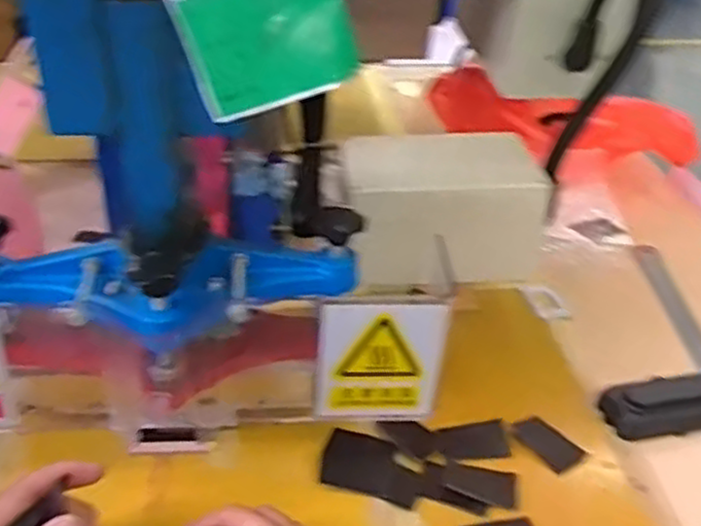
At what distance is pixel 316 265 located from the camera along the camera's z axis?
538mm

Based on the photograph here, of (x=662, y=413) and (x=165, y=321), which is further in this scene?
(x=662, y=413)

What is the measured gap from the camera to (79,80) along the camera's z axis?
439mm

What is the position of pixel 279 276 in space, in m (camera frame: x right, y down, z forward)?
(-0.050, 0.009, 0.527)

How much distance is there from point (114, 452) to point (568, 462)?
1.153ft

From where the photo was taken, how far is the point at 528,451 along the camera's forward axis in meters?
0.61

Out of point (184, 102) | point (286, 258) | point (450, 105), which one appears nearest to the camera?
point (184, 102)

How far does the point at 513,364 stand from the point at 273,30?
404 mm

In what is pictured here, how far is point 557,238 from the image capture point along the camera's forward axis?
33.68 inches

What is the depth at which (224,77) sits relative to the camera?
383mm

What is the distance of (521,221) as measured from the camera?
62.2 cm

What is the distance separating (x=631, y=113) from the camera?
963 millimetres

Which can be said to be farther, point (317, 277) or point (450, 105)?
point (450, 105)

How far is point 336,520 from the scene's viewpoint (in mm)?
532

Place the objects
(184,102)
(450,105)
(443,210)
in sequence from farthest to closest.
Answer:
(450,105) → (443,210) → (184,102)

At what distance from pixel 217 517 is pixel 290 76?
284 millimetres

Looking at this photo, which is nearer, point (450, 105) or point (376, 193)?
point (376, 193)

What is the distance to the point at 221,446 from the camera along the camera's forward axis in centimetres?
58.9

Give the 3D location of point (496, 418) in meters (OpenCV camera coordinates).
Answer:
(0.119, 0.127, 0.626)

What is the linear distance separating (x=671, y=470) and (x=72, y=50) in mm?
526

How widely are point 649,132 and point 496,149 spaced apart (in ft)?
1.28

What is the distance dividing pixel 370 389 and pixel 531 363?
201 millimetres

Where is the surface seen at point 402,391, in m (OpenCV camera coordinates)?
(0.037, 0.090, 0.535)
